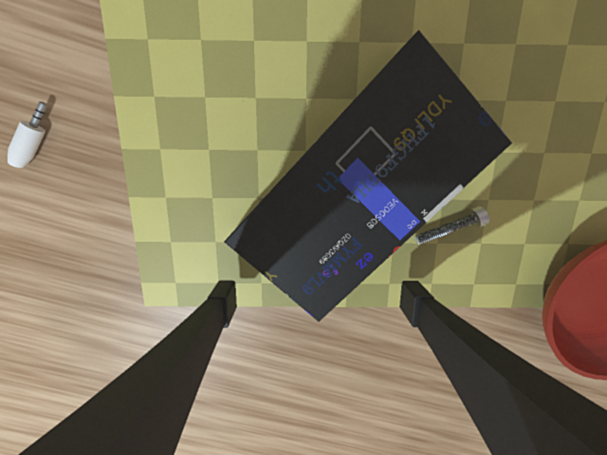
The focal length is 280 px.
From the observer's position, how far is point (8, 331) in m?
0.18

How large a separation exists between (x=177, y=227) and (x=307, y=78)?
0.11 metres

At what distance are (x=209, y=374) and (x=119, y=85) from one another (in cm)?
18.3

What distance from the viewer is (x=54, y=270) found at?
0.17m

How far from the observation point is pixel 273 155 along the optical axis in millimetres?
155

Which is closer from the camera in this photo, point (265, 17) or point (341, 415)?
point (265, 17)

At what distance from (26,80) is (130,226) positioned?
8.9 cm

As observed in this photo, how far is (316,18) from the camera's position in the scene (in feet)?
0.46

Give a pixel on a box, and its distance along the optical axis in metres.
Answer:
[370, 180], 0.133 metres

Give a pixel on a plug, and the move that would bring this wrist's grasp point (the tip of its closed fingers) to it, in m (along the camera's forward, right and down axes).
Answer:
(27, 138), offset (-0.013, -0.151, -0.083)

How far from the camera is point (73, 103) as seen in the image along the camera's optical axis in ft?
0.48

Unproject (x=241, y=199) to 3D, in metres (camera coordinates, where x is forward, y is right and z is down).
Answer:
(0.161, -0.036, -0.016)

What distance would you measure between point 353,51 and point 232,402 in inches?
9.16

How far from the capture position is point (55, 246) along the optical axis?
6.59 inches

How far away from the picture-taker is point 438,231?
0.519 feet

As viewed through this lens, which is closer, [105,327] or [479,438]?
[105,327]

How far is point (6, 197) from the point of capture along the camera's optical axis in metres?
0.16

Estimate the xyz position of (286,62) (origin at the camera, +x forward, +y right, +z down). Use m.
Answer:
(0.144, -0.009, -0.085)

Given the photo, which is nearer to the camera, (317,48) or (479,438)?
(317,48)

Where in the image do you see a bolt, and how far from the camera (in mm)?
[471, 218], 157 mm
